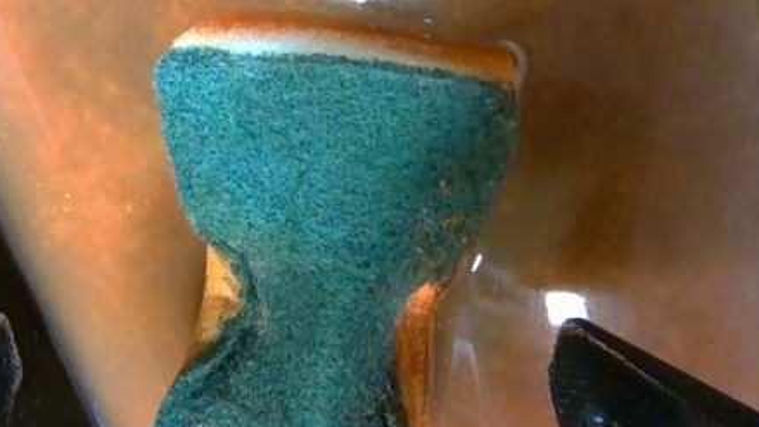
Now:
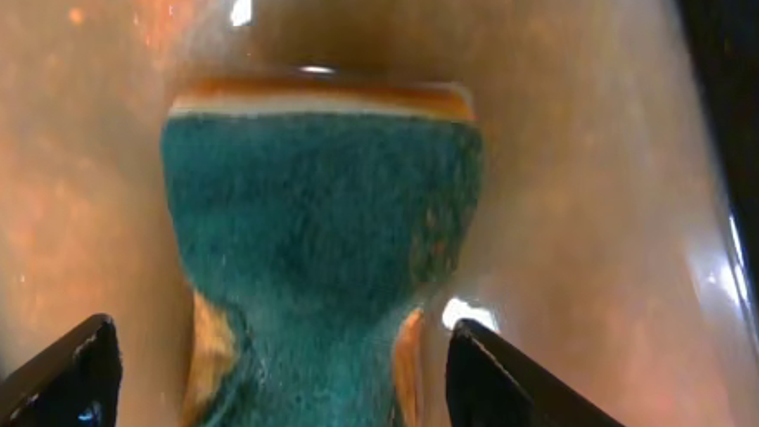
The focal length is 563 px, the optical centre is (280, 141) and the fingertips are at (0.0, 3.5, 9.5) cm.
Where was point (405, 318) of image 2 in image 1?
[413, 292]
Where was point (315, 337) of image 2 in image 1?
[308, 298]
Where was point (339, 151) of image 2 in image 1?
[343, 101]
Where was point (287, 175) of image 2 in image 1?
[285, 121]
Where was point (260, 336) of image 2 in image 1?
[262, 287]
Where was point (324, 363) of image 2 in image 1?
[314, 326]
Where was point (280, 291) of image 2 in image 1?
[277, 244]
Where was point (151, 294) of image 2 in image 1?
[176, 225]
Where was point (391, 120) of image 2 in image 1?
[408, 72]
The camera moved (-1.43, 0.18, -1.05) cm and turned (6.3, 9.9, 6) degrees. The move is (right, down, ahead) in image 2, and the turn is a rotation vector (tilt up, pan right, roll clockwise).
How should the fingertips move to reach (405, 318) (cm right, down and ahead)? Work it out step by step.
In image 1: (413, 292)
Lens distortion: small
With the camera's turn undone = (413, 292) rotated by (-6.3, -9.9, -6) degrees = (335, 345)
Disparity in x = 335 − 405 = -70 px
Pixels from centre = 335 − 280 = 55 px
Depth = (focal length × move right − pixels from centre × move ahead) / disparity = (563 × (-1.43) − 55 × (-1.05)) / (-70) = (-805.09 − (-57.75)) / (-70) = -747.34 / (-70) = 10.7 cm
Right of the camera = (x − centre x) × depth / focal length = (405 − 280) × 10.7 / 563 = 2.4 cm
Down from the camera = (y − centre y) × depth / focal length = (318 − 141) × 10.7 / 563 = 3.4 cm
From the fingertips = (right, down, depth) − fingertips = (2.4, 3.4, 10.7) − (0.0, 3.5, 9.5) = (2.4, -0.1, 1.2) cm
Is that point where the fingertips would close? maybe
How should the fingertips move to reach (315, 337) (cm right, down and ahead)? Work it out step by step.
In image 1: (308, 298)
Lens distortion: small
With the camera's turn undone = (308, 298) rotated by (-6.3, -9.9, -6) degrees = (230, 369)
Disparity in x = 230 − 315 = -85 px
Pixels from centre = 230 − 280 = -50 px
Depth = (focal length × move right − pixels from centre × move ahead) / disparity = (563 × (-1.43) − (-50) × (-1.05)) / (-85) = (-805.09 − 52.5) / (-85) = -857.59 / (-85) = 10.1 cm
Right of the camera = (x − centre x) × depth / focal length = (315 − 280) × 10.1 / 563 = 0.6 cm
Down from the camera = (y − centre y) × depth / focal length = (337 − 141) × 10.1 / 563 = 3.5 cm
From the fingertips = (right, down, depth) − fingertips = (0.6, 3.5, 10.1) − (0.0, 3.5, 9.5) = (0.6, 0.0, 0.6) cm
Is that point where the fingertips would close? maybe
